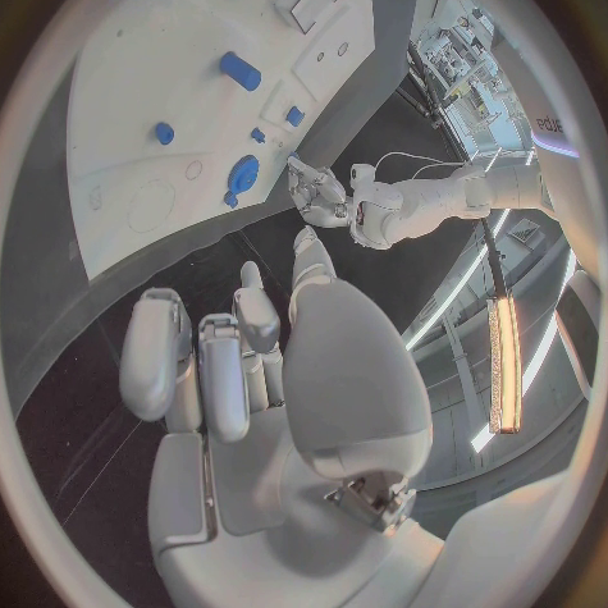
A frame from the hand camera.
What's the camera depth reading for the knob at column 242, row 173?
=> Its depth is about 232 mm.
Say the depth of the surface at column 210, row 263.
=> Around 710 mm.
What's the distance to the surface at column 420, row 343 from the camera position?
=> Looks like 2607 mm.
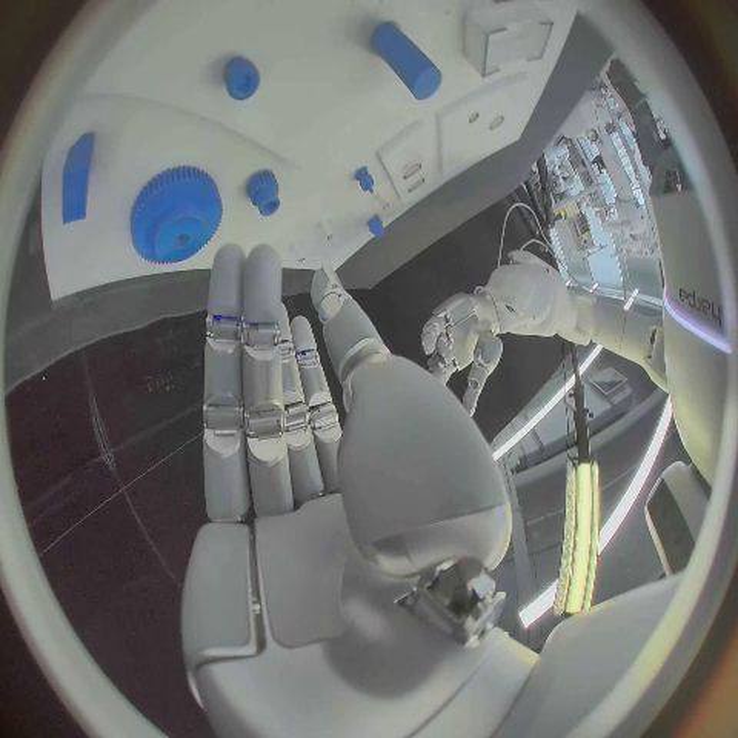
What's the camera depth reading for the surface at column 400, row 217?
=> Its depth is about 327 mm.
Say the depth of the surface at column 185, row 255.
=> Around 99 mm.
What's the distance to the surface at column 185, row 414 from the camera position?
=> Looks like 482 mm.
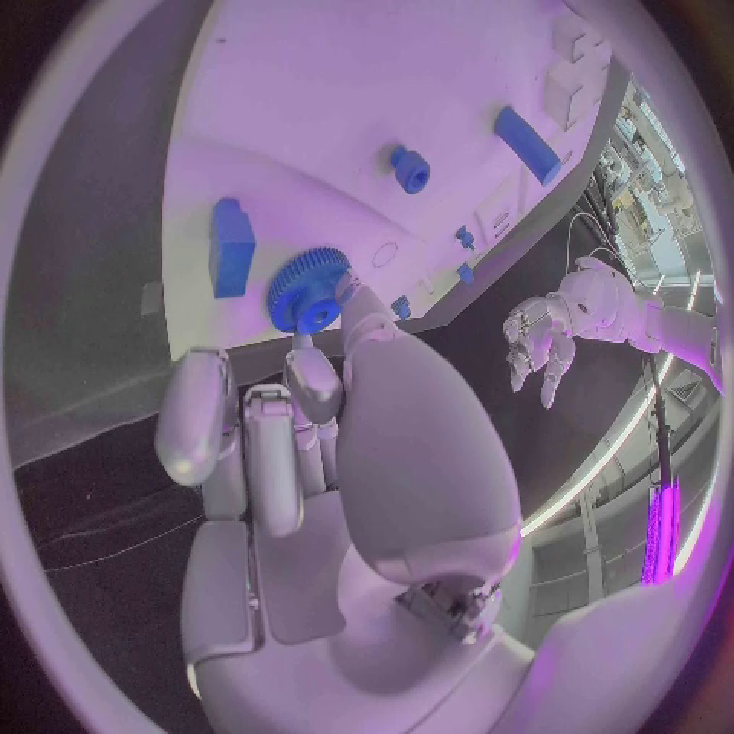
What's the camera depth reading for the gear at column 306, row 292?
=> Its depth is about 113 mm.
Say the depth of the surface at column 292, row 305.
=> Around 118 mm.
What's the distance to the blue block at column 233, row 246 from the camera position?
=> Looks like 52 mm.
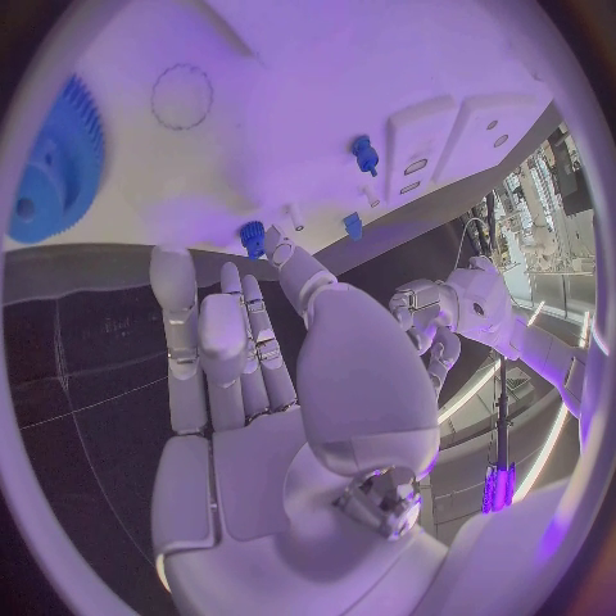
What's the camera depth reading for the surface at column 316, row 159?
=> Its depth is about 96 mm.
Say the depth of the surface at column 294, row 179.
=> Around 106 mm.
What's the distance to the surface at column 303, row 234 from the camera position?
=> Looks like 200 mm.
